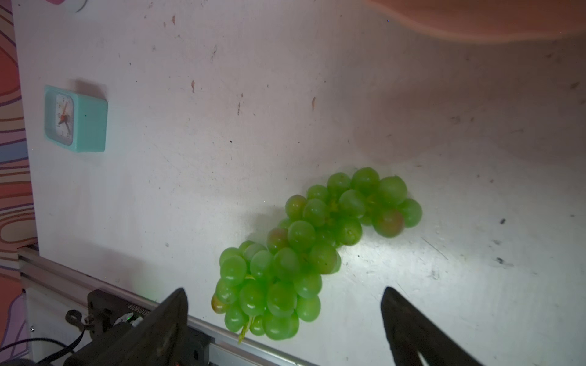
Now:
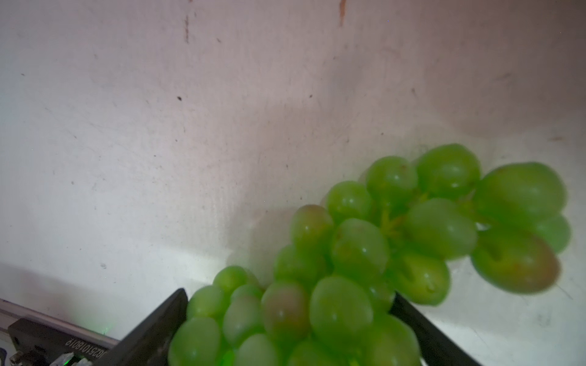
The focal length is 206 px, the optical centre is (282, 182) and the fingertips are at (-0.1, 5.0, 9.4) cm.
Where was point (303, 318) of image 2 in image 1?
[285, 239]
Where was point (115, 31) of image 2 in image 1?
[201, 107]
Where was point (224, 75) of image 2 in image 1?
[255, 131]
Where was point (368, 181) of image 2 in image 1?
[327, 184]
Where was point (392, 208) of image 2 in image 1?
[337, 197]
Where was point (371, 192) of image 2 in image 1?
[328, 190]
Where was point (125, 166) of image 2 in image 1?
[194, 178]
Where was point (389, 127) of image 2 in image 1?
[338, 158]
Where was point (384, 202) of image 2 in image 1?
[333, 194]
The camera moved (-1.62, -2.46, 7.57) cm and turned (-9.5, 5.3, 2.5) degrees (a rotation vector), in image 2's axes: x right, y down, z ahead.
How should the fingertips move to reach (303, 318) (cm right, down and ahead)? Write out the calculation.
In image 1: (285, 239)
Lens distortion: small
Corrected for the turn = (285, 239) rotated by (9.5, -5.3, -2.5) degrees = (268, 204)
Parallax in y = 204 − 318 = -114 px
Pixels from centre = 204 − 182 = 22 px
Depth = (focal length × move down − pixels from centre × move ahead) ÷ parallax = (206 × (-2.46) − 22 × 7.57) ÷ (-114) = (-506.76 − 166.54) ÷ (-114) = -673.3 ÷ (-114) = 5.9 cm
Right of the camera ≈ 0.6 cm
Down from the camera ≈ 3.7 cm
From the fingertips = (right, down, depth) − fingertips = (0.6, 3.7, 5.9) − (-0.1, 5.0, 9.4) = (0.7, -1.3, -3.5) cm
Would the fingertips close on that exact spot? no
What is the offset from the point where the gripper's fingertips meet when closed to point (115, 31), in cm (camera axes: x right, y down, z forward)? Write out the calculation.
In image 1: (201, 107)
Lens distortion: small
Corrected for the turn = (201, 107) rotated by (9.5, -5.3, -2.5) degrees = (166, 65)
Parallax in x = 166 − 115 = 51 px
Pixels from centre = 166 − 282 = -116 px
Depth = (focal length × move right − pixels from centre × move ahead) ÷ parallax = (206 × (-1.62) − (-116) × 7.57) ÷ 51 = (-333.72 − (-878.12)) ÷ 51 = 544.4 ÷ 51 = 10.7 cm
Right of the camera ≈ -8.7 cm
Down from the camera ≈ -7.4 cm
From the fingertips = (right, down, depth) − fingertips = (-8.7, -7.4, 10.7) − (-0.1, 5.0, 9.4) = (-8.6, -12.4, 1.3) cm
Would the fingertips close on that exact spot? no
